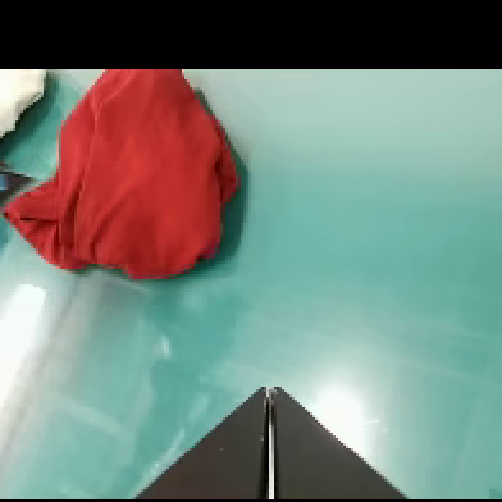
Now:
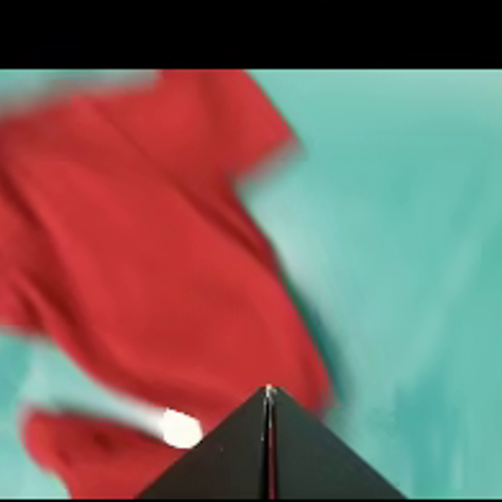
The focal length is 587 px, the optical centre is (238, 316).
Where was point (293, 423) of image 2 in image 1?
on the gripper
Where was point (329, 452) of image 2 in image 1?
on the gripper
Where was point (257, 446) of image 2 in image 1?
on the gripper
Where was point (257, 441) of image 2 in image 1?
on the gripper
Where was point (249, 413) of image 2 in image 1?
on the gripper
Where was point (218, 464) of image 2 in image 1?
on the gripper
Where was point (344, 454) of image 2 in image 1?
on the gripper
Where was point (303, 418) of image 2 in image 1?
on the gripper
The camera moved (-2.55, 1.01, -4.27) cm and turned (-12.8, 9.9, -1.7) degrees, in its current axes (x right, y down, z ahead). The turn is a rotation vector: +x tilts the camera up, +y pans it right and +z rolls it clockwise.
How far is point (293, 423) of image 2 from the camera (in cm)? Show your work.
In image 1: it moves with the camera, so can't triangulate
Depth: about 13.8 cm
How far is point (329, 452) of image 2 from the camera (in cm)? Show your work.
In image 1: it moves with the camera, so can't triangulate
Depth: about 12.2 cm
